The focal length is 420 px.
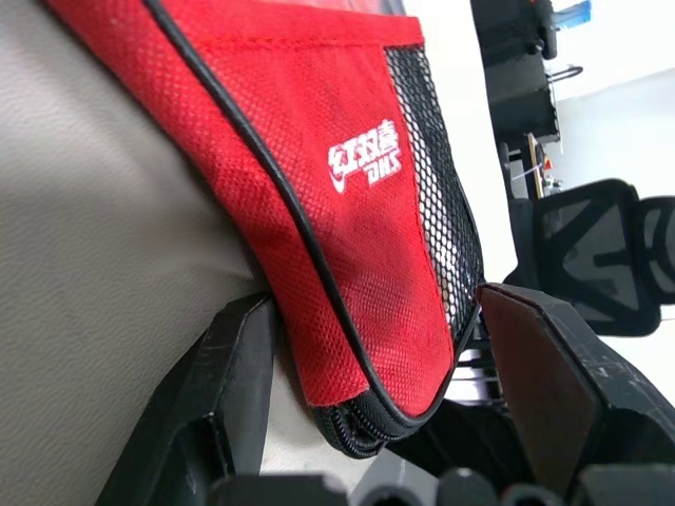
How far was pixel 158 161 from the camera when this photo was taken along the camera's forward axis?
0.081 meters

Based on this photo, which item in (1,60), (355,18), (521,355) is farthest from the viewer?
(355,18)

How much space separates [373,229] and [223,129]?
52mm

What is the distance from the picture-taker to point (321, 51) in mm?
108

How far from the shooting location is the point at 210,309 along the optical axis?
8.9cm

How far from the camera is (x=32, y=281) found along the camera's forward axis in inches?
2.56

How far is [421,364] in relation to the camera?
131 millimetres

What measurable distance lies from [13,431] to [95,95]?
0.185 ft

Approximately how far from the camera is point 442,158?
16.5 centimetres

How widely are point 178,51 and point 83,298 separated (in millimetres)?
46

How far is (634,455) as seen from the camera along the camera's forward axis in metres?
0.061

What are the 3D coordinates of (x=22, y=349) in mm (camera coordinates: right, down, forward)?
(-48, 14, 63)

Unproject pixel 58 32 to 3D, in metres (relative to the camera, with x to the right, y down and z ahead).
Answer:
(-0.046, -0.037, 0.068)

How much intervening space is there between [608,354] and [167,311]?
0.264ft

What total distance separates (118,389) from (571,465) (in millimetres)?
78

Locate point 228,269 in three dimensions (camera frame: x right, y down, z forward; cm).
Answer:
(-2.4, 0.3, 9.3)

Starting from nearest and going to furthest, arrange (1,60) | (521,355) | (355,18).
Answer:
1. (1,60)
2. (521,355)
3. (355,18)

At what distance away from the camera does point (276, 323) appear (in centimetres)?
10.1

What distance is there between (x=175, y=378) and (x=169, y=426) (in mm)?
11

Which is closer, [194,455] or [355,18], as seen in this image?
[194,455]

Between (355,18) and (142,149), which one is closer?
(142,149)

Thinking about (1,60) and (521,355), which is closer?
(1,60)

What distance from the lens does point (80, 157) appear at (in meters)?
0.071
